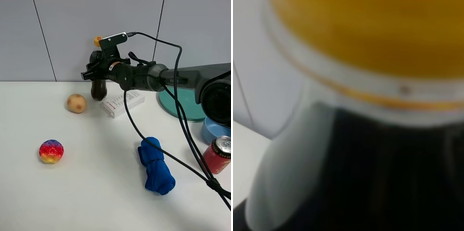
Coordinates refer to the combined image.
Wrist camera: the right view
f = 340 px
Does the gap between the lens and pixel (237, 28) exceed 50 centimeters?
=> No
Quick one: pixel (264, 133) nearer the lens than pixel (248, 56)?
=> No
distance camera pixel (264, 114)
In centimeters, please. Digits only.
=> 32.9
